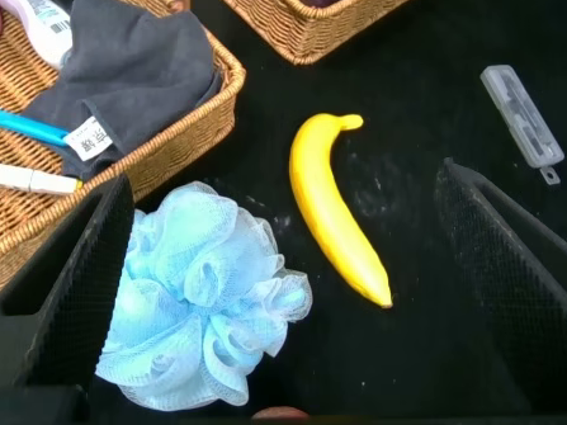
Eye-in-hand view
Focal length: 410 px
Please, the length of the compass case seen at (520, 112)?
~14.5 cm
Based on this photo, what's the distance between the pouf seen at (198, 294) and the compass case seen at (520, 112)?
~41.5 cm
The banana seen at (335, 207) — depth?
~34.1 cm
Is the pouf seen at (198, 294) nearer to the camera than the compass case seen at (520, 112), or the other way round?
The pouf
